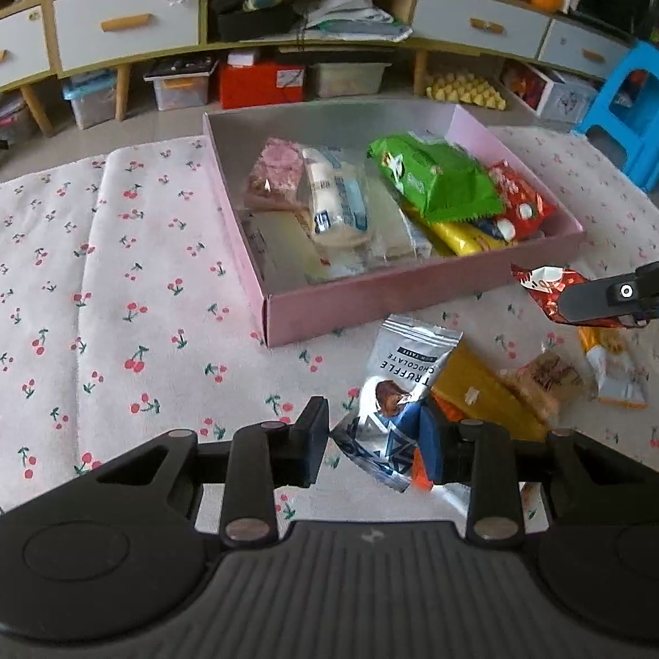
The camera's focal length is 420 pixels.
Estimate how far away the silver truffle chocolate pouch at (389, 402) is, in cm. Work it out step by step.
Actual size ≈ 5.6 cm
Opposite edges: (366, 469), (419, 321)
Size in pixels = √((419 - 366)² + (469 - 321)²) = 157 px
Depth = focal length × actual size / size in pixels = 420 × 5.6 / 157 = 15.0 cm
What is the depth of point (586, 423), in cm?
23.7
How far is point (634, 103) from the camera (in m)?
1.263
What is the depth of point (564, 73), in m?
1.205
